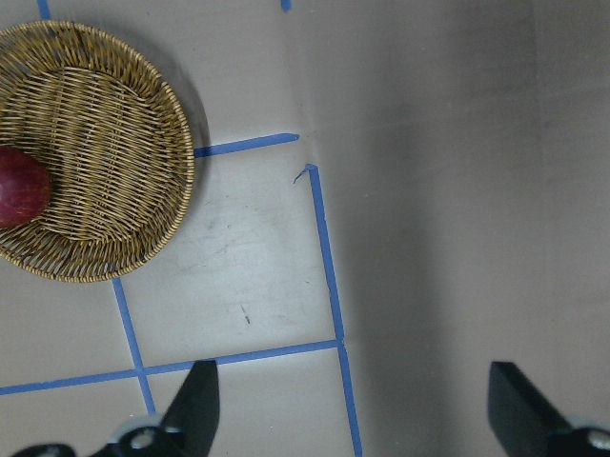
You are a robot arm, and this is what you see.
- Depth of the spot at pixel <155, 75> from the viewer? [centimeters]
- Its depth is about 40.1cm.
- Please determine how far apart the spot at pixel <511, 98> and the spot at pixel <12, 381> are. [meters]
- About 0.634m, straight-line.
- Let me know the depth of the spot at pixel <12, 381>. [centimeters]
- Roughly 51.8cm from the viewpoint.
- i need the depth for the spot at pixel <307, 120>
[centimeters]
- The spot at pixel <307, 120> sits about 44.8cm away.
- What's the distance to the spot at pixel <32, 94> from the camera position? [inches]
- The spot at pixel <32, 94> sits about 17.2in away.
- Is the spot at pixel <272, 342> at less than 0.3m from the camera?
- No
